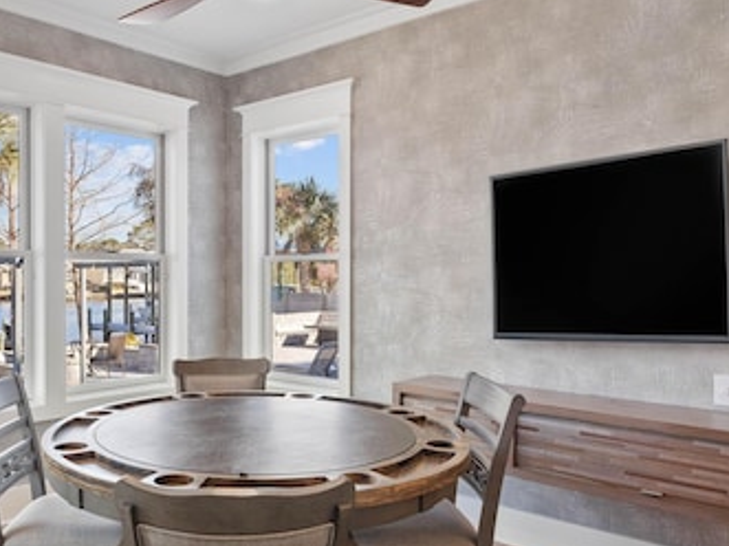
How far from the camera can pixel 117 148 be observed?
433 centimetres

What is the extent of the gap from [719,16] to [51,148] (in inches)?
130

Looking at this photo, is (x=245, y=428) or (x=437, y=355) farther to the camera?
(x=437, y=355)

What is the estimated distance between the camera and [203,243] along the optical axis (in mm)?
4714

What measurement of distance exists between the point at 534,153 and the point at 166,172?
7.80 feet

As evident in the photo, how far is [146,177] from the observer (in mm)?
4517

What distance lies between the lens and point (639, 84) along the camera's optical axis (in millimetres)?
3389

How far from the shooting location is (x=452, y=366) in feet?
12.8

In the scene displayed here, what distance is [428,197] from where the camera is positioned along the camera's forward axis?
398 centimetres

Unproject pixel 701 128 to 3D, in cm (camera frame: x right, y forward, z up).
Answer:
(138, 325, 61)

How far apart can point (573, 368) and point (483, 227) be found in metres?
0.83

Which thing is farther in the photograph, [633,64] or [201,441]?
[633,64]

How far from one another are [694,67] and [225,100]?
2.91m

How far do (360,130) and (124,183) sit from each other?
1564mm

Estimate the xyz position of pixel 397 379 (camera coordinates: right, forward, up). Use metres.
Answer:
(0.16, 4.06, -0.61)

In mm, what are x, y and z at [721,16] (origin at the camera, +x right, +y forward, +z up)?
(1435, 3205, 1063)

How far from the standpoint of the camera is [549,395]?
342 centimetres

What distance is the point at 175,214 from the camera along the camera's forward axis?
460 cm

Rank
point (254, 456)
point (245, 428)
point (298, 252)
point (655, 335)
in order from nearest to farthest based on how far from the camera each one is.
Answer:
point (254, 456) → point (245, 428) → point (655, 335) → point (298, 252)

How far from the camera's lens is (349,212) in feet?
14.0

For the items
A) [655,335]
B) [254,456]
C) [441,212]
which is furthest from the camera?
[441,212]

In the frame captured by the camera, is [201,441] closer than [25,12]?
Yes

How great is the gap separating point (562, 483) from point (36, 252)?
295cm
